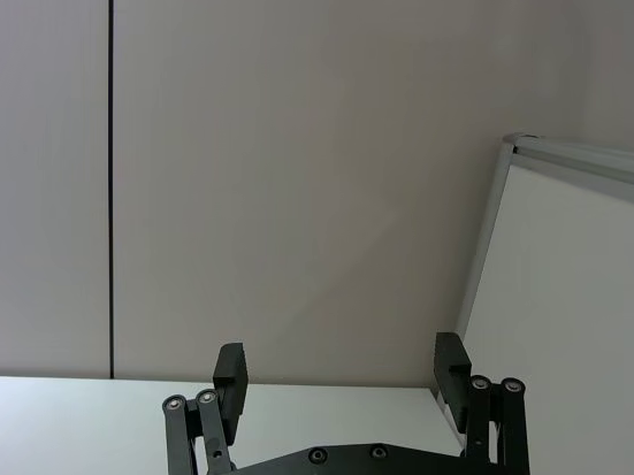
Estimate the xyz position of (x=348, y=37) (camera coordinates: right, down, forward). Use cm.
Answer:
(3.2, -20.8, 46.9)

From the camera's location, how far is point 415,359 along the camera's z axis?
2.020ft

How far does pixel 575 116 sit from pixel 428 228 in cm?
21.4

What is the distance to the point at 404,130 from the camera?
50.8 centimetres

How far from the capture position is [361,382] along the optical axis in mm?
620

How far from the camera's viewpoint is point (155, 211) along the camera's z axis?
51.1 cm

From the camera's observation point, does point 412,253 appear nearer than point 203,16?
No

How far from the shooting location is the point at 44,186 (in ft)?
1.602

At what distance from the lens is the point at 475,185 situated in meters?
0.538

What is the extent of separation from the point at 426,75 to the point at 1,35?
42.4 cm

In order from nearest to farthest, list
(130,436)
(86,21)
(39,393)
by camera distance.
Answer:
(86,21) → (130,436) → (39,393)

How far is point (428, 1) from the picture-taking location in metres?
0.464

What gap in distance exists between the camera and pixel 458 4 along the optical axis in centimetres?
46.8

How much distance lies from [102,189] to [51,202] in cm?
5.8

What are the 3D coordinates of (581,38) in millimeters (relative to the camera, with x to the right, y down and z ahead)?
(293, -220, 490)

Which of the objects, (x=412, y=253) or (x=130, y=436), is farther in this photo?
(x=412, y=253)

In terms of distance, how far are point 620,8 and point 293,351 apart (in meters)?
0.549
